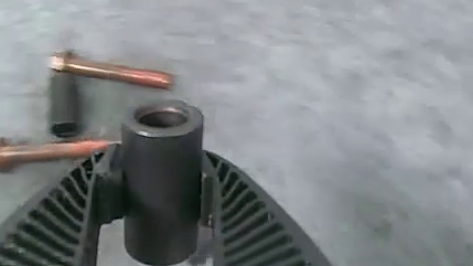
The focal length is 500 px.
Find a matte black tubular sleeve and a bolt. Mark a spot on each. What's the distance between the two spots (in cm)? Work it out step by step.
Matte black tubular sleeve: at (63, 112), depth ≈ 27.8 cm
Bolt: at (63, 62), depth ≈ 29.9 cm
Gap in the image plane ≈ 2.9 cm
Depth gap = 29.9 - 27.8 = 2.1 cm
Total distance = √(gap in the image plane² + depth gap²) = √(2.9² + 2.1²) = 3.6 cm
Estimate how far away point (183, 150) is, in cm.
11.7
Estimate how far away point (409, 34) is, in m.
0.28
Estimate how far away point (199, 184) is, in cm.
12.6
